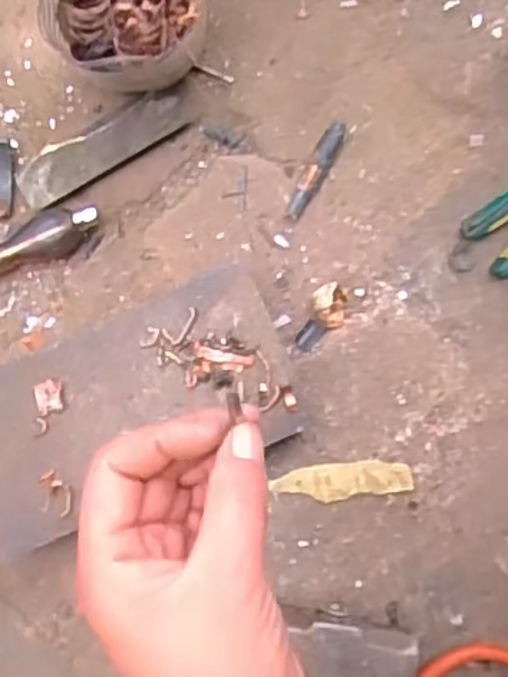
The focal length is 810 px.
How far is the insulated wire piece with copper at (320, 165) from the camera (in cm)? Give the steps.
Edge pixels: (341, 121), (290, 221)
True size ≈ 8.1 cm
Apparent size = √((341 - 290)² + (221 - 121)²) = 112 px
Distance = focal length × true size / apparent size = 810 × 8.1 / 112 = 58.6 cm
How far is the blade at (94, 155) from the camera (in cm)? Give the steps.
Edge pixels: (20, 193), (188, 95)
True size ≈ 14.0 cm
Apparent size = √((188 - 20)² + (193 - 95)²) = 194 px
Distance = focal length × true size / apparent size = 810 × 14.0 / 194 = 58.5 cm
